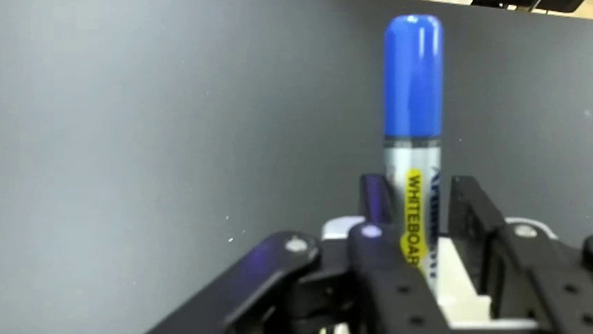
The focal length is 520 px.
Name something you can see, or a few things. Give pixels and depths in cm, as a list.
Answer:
- pen [413,126]: 15.7 cm

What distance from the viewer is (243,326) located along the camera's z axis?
0.10 meters

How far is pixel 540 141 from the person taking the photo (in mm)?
369

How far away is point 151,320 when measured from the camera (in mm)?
241

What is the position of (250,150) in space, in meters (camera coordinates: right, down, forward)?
(-0.026, -0.010, 0.306)

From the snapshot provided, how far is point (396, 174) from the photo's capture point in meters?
0.16

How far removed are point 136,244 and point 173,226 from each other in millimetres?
20

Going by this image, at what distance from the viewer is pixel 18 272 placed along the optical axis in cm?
24.0

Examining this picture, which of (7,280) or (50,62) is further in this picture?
(50,62)

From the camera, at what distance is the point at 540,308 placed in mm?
96

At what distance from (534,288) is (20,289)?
21.7cm

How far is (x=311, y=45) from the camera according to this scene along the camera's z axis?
367mm

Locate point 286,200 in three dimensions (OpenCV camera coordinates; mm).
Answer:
(-5, 19, 292)

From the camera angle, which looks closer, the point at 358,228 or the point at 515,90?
the point at 358,228

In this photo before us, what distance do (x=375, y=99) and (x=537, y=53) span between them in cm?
17.6

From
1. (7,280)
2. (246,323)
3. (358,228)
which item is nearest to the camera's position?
(246,323)

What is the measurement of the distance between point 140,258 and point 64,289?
0.03 m

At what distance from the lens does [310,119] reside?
0.33 meters
